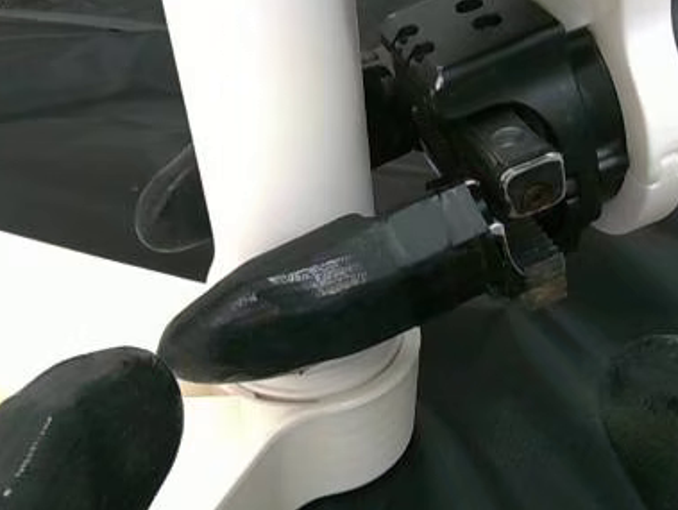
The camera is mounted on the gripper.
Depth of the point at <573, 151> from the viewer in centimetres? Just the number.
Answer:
14.5
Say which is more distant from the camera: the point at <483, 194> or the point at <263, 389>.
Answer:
point at <263, 389>
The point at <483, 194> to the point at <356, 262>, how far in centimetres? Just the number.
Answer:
3.2
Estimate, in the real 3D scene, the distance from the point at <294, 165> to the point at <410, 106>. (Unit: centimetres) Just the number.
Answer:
3.8
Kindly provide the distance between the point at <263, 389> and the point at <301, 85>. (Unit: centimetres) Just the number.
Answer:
6.8
